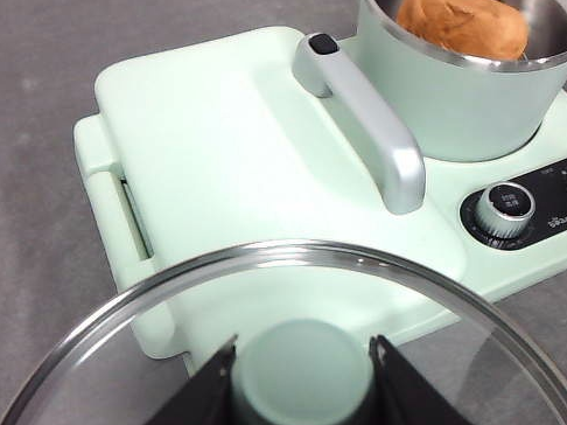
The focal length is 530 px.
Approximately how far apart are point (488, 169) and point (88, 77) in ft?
1.22

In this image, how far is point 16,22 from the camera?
0.57 m

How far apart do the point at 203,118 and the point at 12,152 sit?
0.20 m

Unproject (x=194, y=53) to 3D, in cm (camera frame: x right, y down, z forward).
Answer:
(-6.6, -11.9, 40.3)

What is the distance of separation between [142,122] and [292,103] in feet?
0.33

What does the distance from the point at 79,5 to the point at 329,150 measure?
395 millimetres

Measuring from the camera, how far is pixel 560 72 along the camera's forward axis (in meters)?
0.33

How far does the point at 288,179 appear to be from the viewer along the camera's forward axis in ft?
1.07

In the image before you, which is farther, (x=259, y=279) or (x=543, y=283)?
(x=543, y=283)

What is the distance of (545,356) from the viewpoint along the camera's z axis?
156 mm

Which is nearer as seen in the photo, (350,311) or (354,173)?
(350,311)

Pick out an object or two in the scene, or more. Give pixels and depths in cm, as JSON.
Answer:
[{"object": "potato", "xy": [461, 21], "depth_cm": 35.6}, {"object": "lid", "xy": [295, 394], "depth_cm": 10.3}]

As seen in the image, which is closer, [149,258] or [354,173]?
[149,258]

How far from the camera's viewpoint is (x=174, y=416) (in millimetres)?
87

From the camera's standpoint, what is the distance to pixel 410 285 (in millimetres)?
186

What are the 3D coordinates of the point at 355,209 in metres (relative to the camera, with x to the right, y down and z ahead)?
(0.043, -0.002, 0.313)

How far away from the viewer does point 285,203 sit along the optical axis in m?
0.32

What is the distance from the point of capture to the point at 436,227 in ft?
1.00
